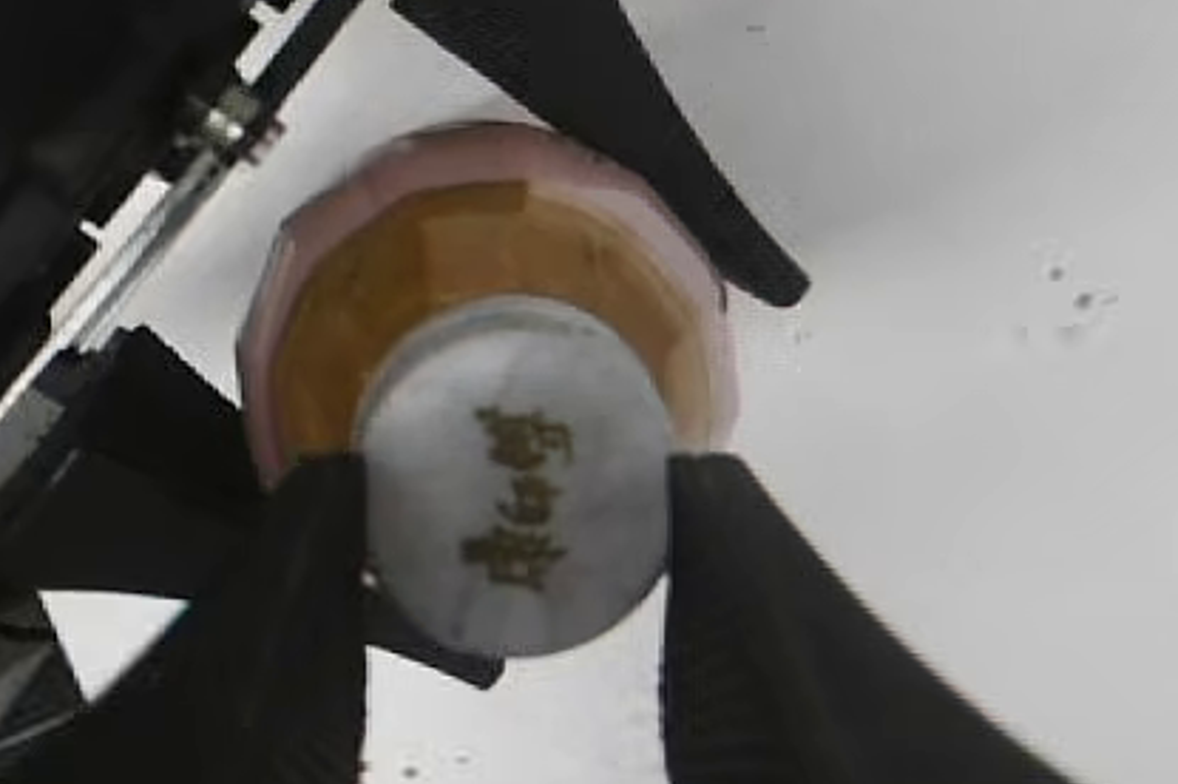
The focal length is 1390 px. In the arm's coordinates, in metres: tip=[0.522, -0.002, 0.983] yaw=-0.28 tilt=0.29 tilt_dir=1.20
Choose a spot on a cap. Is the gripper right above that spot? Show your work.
Cap: at (518, 475)
Where the gripper would land: (521, 566)
Offset right in the image ≈ -0.001 m
Offset up in the image ≈ 0.009 m
Image right, in the arm's axes = (cos(yaw), sin(yaw)) = (cos(-0.28), sin(-0.28)) = (0.961, -0.276)
Image up, in the arm's axes = (-sin(yaw), cos(yaw)) = (0.276, 0.961)
Move = offset right × image right + offset up × image up = -0.001 × (0.961, -0.276) + 0.009 × (0.276, 0.961) = (0.002, 0.009) m
New position = tip + move = (0.522, -0.002) + (0.002, 0.009) = (0.524, 0.007) m
Distance to move = √(0.002² + 0.009²) = 0.009 m
Lined up (within 0.02 m)? 0.009 < 0.02, so yes
